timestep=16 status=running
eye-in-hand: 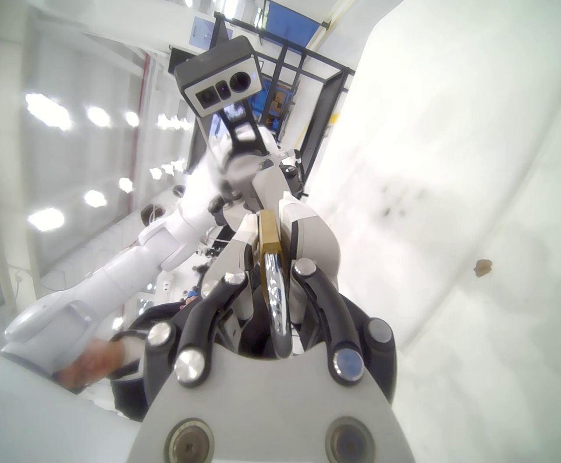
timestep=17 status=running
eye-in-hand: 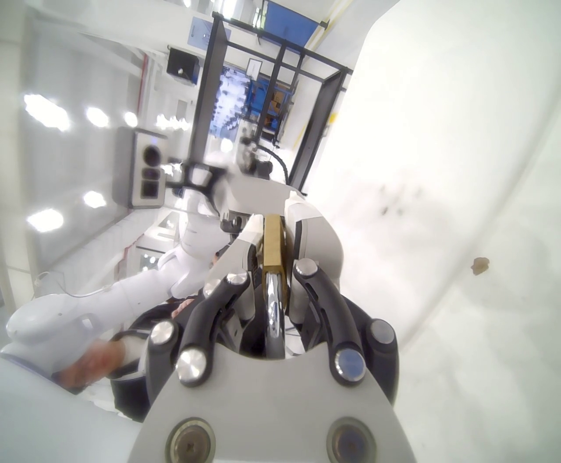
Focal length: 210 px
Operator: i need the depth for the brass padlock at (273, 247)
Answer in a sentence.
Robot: Along the camera's viewing axis, the brass padlock at (273, 247) is 11 centimeters out.
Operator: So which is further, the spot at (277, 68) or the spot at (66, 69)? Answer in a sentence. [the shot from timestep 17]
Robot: Of the spot at (277, 68) and the spot at (66, 69), the one sitting further away is the spot at (66, 69).
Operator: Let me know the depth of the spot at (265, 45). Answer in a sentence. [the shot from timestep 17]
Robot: The spot at (265, 45) has a depth from the camera of 397 centimeters.
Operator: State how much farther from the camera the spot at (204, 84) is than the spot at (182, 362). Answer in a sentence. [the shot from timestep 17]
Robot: The spot at (204, 84) sits deeper in the scene than the spot at (182, 362), by 99 centimeters.
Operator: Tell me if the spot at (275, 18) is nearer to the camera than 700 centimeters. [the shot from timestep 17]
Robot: Yes.
